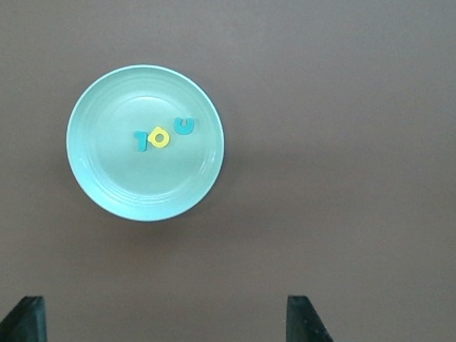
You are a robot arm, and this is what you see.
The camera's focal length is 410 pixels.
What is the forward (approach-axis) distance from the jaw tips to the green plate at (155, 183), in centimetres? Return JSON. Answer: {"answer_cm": 37.5}
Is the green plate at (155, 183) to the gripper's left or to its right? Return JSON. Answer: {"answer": "left"}
